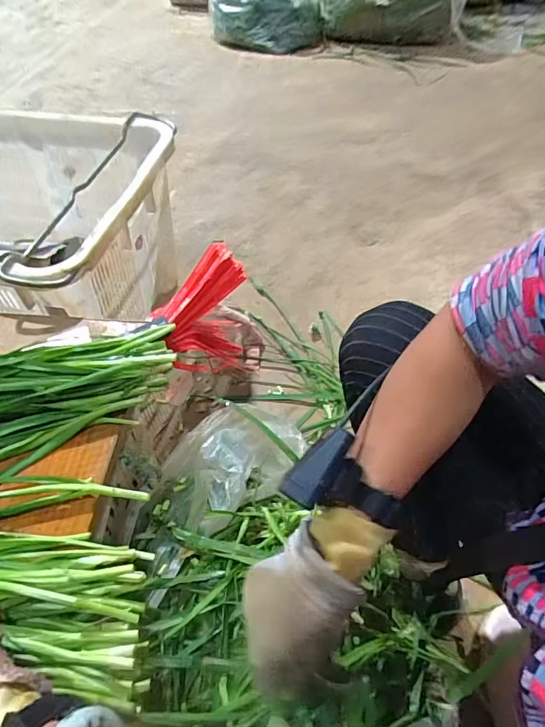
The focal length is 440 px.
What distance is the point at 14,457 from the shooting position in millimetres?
448

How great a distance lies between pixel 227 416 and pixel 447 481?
0.276m

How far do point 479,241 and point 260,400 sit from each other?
73.7 centimetres

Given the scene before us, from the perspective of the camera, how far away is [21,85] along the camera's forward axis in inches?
83.18

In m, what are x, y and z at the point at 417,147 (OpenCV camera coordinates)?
(0.424, -0.637, 1.474)

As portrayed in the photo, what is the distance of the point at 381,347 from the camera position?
432 millimetres

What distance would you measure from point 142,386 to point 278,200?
983 mm

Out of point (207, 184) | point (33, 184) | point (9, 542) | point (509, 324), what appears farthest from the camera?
point (207, 184)

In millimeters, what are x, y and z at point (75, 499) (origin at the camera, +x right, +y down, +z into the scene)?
(-205, 141, 420)

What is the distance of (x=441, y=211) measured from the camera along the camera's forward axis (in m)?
1.286

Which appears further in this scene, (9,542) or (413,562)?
(413,562)

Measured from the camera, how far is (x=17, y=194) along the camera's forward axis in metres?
1.099

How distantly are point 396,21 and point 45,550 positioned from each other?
7.079 ft

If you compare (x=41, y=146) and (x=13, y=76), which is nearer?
(x=41, y=146)

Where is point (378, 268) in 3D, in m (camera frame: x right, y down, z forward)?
(0.250, -0.222, 1.148)

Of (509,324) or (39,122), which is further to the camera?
(39,122)

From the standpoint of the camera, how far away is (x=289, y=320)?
3.374 feet

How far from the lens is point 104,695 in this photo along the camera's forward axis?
0.299 meters

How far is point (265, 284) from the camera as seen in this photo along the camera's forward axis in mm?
1111

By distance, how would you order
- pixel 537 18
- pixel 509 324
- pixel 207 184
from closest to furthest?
1. pixel 509 324
2. pixel 207 184
3. pixel 537 18

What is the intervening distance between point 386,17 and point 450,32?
0.783 feet

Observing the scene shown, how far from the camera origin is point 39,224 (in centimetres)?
113.6

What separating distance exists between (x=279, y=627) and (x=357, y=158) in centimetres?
142.6
